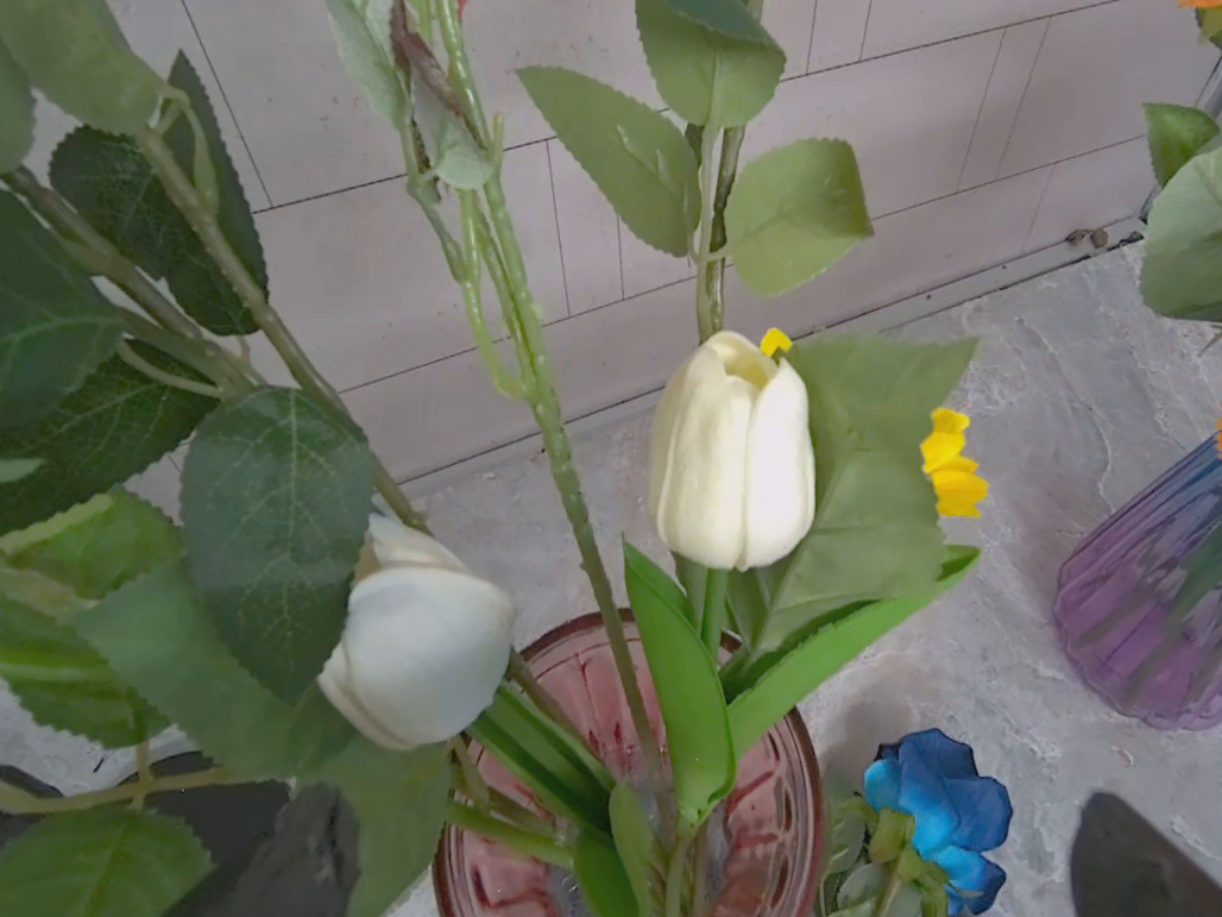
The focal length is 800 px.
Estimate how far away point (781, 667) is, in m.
0.203
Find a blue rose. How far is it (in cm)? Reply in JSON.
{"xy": [928, 782], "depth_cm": 35.3}
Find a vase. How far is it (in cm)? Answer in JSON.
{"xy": [1183, 608], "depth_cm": 36.8}
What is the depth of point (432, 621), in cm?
14.9
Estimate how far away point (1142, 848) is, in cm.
8.0
